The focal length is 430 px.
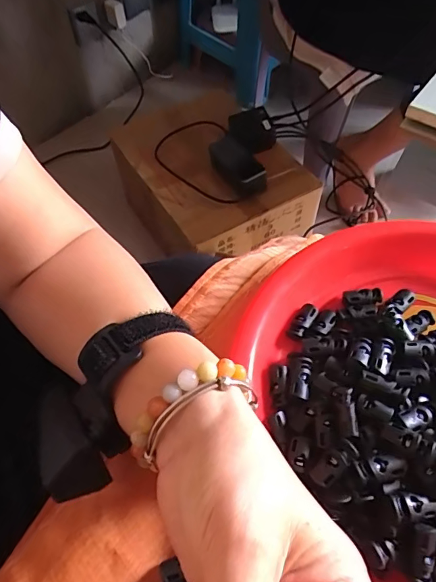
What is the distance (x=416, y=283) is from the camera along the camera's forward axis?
0.322 m

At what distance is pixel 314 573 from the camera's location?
149mm

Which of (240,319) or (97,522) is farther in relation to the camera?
(240,319)

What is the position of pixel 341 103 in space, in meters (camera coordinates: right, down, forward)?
(0.246, -0.372, 0.852)

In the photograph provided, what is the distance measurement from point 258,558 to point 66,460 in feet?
0.403

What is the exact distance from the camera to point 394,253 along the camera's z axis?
32.0 centimetres

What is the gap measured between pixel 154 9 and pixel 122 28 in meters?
0.147

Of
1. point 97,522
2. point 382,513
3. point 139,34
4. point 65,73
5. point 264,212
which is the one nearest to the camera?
point 382,513

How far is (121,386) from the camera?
229 mm

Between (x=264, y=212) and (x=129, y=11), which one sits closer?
(x=264, y=212)

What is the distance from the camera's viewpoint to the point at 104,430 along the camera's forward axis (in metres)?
0.235

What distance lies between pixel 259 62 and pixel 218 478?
1063 millimetres

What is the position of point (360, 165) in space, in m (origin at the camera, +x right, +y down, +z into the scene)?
(0.305, -0.269, 0.922)

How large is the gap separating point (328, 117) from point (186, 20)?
54.1cm

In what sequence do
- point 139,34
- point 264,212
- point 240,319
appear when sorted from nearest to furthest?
point 240,319 → point 264,212 → point 139,34

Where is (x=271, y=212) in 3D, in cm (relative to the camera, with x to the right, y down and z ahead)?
(9.7, -14.3, 77.8)

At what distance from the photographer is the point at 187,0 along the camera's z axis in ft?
3.700

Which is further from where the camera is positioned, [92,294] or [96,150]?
[96,150]

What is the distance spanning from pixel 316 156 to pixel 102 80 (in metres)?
0.630

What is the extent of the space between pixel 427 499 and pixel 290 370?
0.098 m

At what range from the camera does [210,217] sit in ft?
2.557

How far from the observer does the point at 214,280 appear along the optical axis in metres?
0.320

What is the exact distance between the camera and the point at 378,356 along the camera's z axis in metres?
0.265
